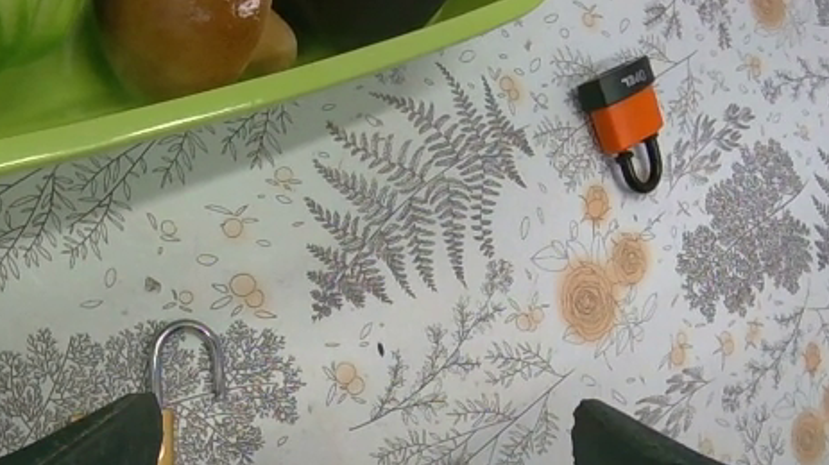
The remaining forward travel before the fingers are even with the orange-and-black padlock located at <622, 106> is 25.3 centimeters.
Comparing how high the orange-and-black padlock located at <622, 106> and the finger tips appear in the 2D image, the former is higher.
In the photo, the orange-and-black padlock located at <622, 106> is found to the right of the gripper.
